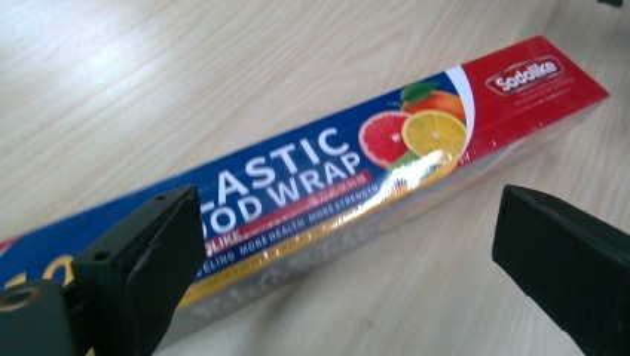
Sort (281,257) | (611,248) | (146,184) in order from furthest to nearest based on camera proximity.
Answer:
(146,184) → (281,257) → (611,248)

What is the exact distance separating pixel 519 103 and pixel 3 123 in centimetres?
29.7

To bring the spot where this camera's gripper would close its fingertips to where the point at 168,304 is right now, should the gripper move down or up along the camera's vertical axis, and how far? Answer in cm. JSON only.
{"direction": "down", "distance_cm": 2.1}

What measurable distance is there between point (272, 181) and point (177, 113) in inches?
4.50

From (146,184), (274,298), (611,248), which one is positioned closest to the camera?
(611,248)

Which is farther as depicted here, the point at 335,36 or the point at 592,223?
the point at 335,36

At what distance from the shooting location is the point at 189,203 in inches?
3.27

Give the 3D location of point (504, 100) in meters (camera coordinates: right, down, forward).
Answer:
(0.095, -0.039, 0.161)

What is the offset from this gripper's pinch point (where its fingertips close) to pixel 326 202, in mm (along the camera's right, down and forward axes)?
(-5, 2, 16)

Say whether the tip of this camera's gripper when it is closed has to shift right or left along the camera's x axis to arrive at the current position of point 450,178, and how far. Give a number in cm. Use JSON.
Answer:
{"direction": "right", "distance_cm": 5.4}

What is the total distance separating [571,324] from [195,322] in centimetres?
13.1

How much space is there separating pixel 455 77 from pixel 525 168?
0.087 m

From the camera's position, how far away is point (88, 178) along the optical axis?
0.608ft

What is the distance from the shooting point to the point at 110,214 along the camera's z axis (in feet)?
0.398

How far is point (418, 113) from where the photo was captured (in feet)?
0.497

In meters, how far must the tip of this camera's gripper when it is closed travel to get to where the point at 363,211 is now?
0.020

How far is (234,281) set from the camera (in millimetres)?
118

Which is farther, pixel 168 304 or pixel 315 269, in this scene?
pixel 315 269

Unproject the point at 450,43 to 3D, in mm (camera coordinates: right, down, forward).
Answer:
(108, -107, 255)

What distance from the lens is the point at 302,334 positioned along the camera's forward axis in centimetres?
15.6

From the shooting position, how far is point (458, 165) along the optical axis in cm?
14.2

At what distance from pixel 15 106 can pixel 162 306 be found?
0.718 feet

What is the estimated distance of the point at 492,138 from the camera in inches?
5.88

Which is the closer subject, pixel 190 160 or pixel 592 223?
pixel 592 223

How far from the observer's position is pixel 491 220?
0.189 meters

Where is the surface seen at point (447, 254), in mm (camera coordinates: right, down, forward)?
(73, 42, 178)

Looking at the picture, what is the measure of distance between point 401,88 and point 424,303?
0.362ft
